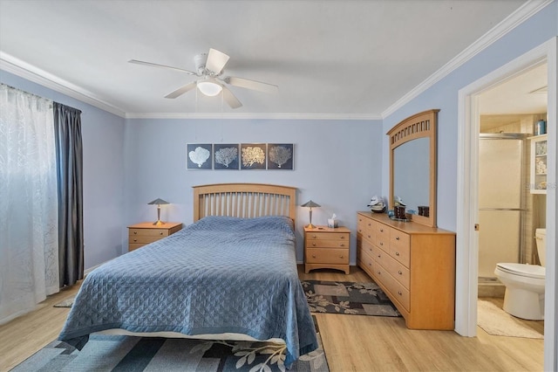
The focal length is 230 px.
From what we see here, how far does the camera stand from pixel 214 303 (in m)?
1.71

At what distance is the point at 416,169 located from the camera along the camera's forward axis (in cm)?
289

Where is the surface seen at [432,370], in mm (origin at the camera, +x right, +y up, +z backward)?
(1136, -1361, -1718)

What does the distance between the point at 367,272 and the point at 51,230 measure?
4.07m

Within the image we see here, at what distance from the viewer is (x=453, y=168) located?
88.1 inches

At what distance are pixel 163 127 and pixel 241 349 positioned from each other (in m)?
3.54

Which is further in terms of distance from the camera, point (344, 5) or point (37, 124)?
point (37, 124)

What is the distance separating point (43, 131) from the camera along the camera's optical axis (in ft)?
8.68

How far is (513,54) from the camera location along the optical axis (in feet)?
5.49

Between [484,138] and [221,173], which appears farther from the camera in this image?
[221,173]

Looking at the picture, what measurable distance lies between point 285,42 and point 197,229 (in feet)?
8.35

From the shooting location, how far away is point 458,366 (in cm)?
176

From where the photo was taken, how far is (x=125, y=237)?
395 cm

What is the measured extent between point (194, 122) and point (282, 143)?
1547 millimetres

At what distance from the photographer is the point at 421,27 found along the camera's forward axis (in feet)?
5.67

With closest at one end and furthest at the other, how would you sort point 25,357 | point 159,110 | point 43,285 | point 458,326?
point 25,357 < point 458,326 < point 43,285 < point 159,110

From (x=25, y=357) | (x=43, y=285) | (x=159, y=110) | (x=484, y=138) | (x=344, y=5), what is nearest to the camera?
(x=344, y=5)

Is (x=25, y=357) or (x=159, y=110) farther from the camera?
(x=159, y=110)

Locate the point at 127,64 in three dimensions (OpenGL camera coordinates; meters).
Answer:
(-1.49, 1.20, -2.30)

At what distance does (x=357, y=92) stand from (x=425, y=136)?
3.21 feet

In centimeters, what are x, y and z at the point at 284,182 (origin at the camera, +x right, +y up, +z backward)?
(10, 5, -393)

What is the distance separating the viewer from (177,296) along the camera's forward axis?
172cm

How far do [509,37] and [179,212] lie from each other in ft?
14.3
